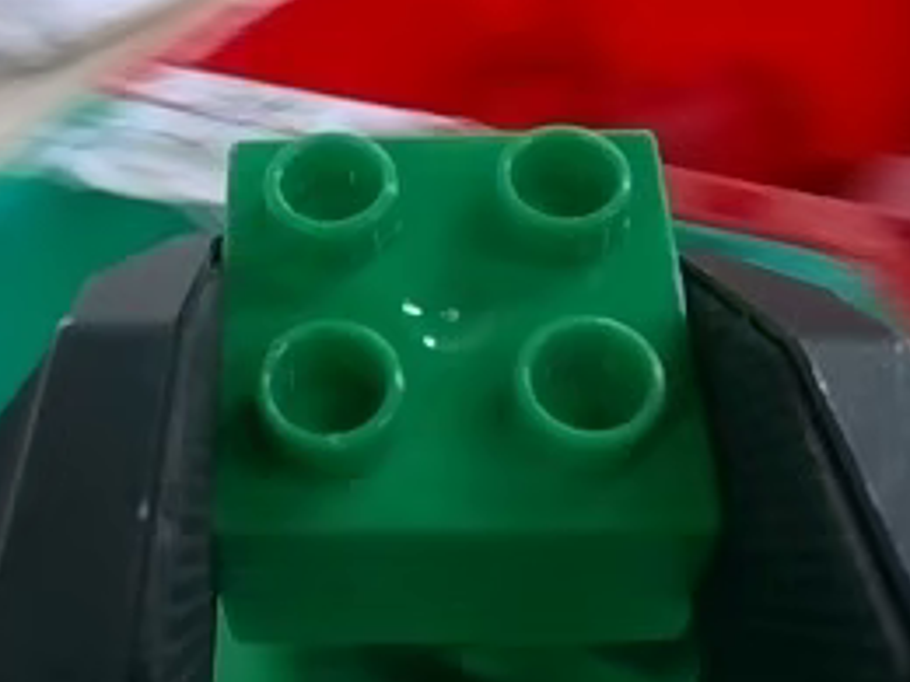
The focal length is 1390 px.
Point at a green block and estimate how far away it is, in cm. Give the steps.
Pixel: (456, 372)
Opposite edges: (460, 134), (460, 641)
Span in pixels = 641 − 134 = 507 px
Physical span ≈ 3.5 cm
Distance = focal length × physical span / span in pixels = 1390 × 3.5 / 507 = 9.6 cm
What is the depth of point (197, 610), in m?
0.072
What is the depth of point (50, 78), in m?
0.470
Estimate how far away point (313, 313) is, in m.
0.093
